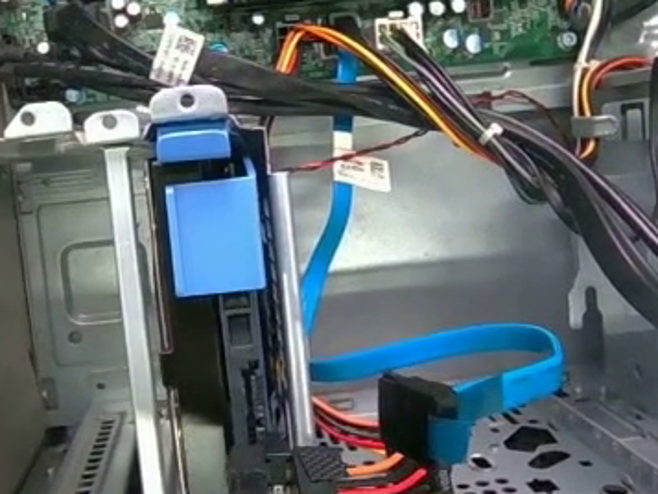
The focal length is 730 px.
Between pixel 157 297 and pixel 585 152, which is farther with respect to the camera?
pixel 585 152

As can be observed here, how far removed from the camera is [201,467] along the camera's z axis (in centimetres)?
17.8

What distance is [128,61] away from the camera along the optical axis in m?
0.239

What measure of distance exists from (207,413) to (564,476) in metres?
0.153

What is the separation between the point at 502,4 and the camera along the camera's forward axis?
314 millimetres

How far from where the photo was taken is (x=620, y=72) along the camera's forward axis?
293 mm

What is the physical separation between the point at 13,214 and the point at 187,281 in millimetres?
168

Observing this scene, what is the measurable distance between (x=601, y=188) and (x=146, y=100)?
155 mm

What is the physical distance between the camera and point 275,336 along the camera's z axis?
0.181 m

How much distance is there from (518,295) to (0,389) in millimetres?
228

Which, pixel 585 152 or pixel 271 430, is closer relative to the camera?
pixel 271 430

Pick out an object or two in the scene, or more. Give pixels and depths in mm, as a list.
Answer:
- disk [211,376]: 176 mm

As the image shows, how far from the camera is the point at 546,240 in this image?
0.350 m

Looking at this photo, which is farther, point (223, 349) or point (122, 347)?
point (122, 347)

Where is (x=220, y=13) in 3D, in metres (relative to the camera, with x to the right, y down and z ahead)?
(-0.044, -0.096, 0.292)

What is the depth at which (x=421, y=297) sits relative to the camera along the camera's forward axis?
34.4 cm

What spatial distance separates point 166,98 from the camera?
0.160 meters

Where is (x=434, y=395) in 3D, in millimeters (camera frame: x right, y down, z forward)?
(26, 38, 195)
